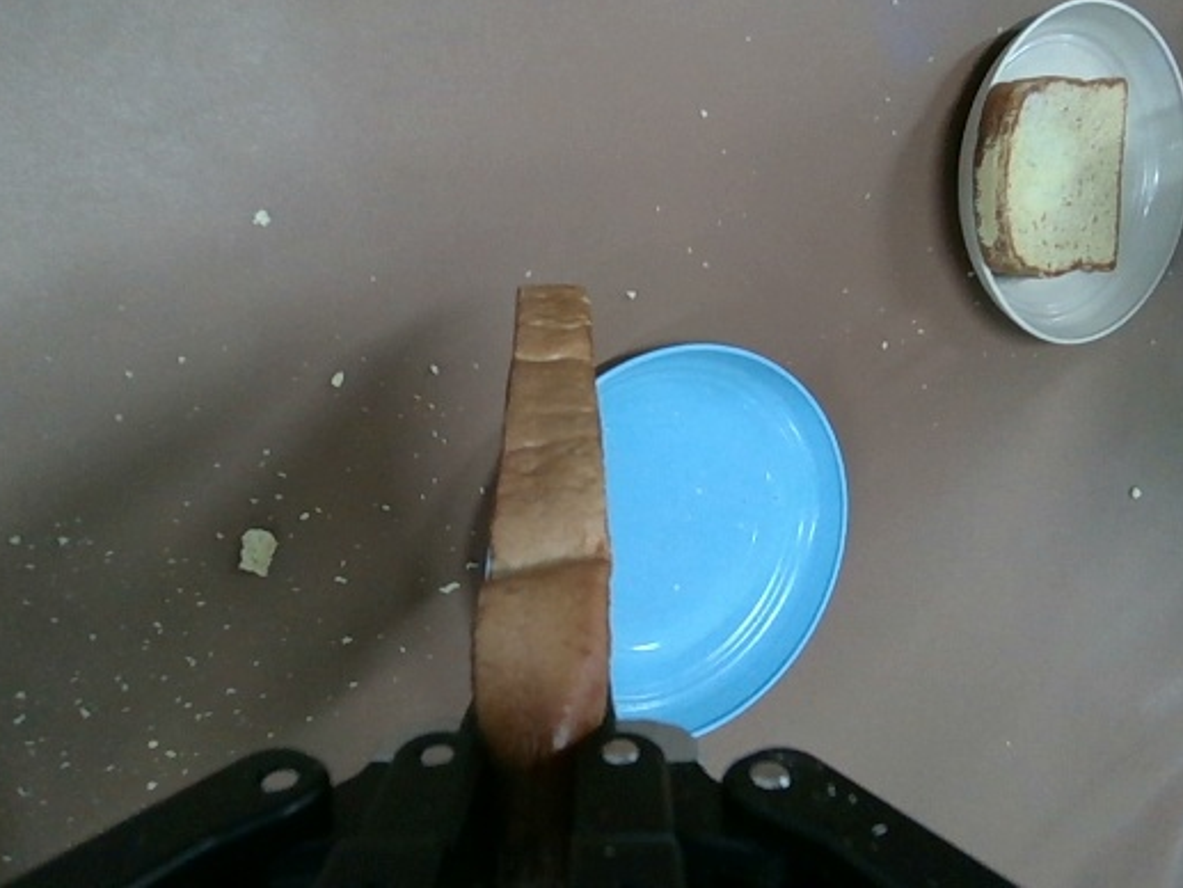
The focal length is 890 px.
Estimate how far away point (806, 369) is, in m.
0.465
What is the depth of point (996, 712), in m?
0.576
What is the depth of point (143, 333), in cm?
32.3
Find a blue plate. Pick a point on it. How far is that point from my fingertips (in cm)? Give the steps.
Where the fingertips would meet: at (549, 684), depth: about 16.4 cm
Blue plate: at (726, 477), depth: about 44.5 cm
Forward = object depth - fingertip depth = 44.5 - 16.4 = 28.1 cm
Right of the fingertips: about 7.1 cm
Down from the fingertips: about 0.2 cm
Straight-line distance = sqrt(forward^2 + right^2 + down^2) = sqrt(28.1^2 + 7.1^2 + 0.2^2) = 29.0 cm
